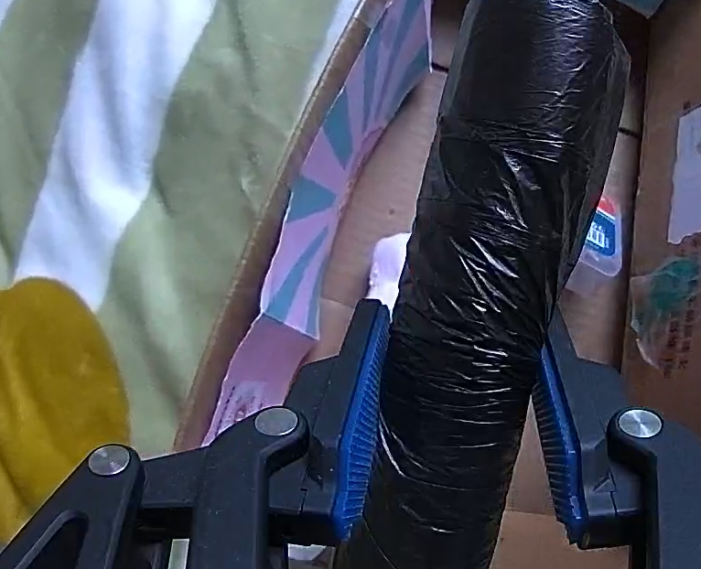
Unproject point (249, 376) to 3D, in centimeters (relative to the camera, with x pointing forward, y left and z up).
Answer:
(18.8, 3.5, -3.2)

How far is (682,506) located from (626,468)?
1.3cm

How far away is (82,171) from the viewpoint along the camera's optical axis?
28.2 cm

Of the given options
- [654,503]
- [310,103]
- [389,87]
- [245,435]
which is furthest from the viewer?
[389,87]

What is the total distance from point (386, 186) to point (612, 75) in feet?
0.591

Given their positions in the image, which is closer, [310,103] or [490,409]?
[490,409]

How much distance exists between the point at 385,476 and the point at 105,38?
283 millimetres

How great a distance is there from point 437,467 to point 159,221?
0.732ft

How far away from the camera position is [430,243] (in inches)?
3.89

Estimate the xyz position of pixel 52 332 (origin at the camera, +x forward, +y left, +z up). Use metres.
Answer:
(0.267, 0.157, -0.031)

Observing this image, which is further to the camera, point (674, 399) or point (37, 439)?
point (37, 439)

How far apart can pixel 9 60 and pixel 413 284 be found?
1.013 feet

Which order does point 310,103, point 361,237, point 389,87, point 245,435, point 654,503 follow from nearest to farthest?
point 654,503
point 245,435
point 310,103
point 389,87
point 361,237

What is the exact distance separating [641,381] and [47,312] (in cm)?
29.2

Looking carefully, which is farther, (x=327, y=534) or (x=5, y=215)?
(x=5, y=215)

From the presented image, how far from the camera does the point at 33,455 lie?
24.4 cm

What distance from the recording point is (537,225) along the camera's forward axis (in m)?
0.094

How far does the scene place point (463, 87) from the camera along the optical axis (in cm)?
9.7

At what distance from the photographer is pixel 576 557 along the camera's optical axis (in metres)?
0.179

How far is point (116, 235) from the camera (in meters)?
0.277

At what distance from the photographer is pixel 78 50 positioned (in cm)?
27.9

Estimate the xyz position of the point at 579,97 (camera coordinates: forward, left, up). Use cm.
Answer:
(9.3, -4.2, 3.4)

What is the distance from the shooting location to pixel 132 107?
11.06 inches
